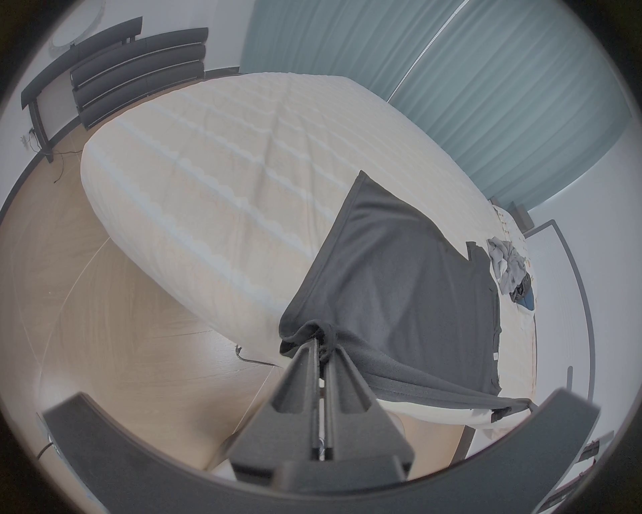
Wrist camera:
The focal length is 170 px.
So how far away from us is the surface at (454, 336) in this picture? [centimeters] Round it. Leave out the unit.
26
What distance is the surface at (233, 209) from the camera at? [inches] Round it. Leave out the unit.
8
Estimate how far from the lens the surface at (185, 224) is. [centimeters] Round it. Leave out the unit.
17
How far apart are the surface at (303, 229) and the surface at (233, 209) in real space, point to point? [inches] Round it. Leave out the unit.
4
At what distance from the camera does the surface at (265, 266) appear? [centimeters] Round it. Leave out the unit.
19
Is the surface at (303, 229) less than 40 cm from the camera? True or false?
True.
